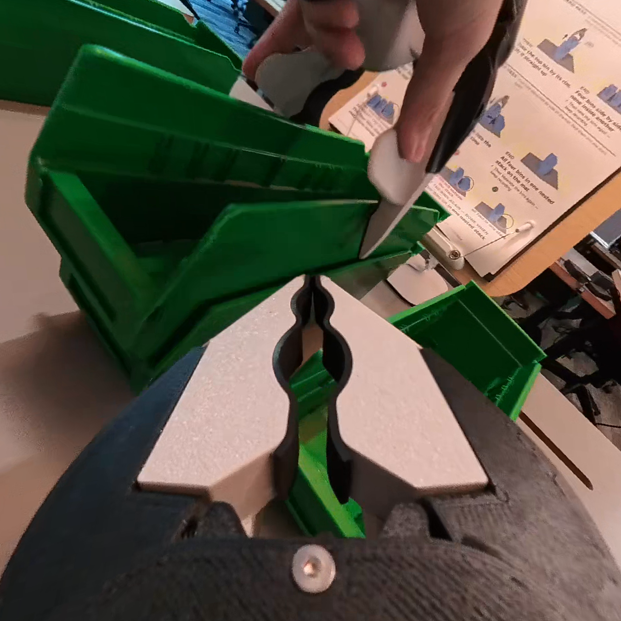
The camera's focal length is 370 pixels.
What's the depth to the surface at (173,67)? 41.7 cm
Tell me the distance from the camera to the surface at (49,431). 19.6 cm
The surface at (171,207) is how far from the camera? 22.6 cm
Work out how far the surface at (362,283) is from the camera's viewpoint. 31.8 cm
